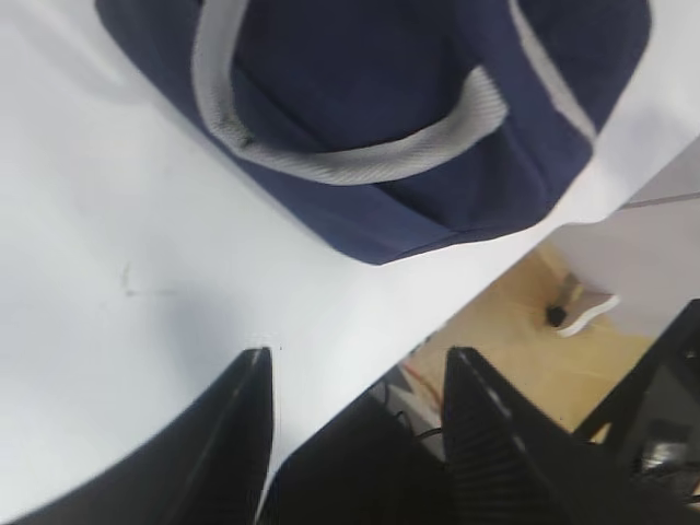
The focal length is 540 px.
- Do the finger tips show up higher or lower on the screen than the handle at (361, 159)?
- lower
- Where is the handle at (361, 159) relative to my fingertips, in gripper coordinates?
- right by 0.2 centimeters, up by 2.6 centimeters, forward by 12.0 centimeters
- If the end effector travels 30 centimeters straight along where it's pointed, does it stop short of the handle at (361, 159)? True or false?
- false
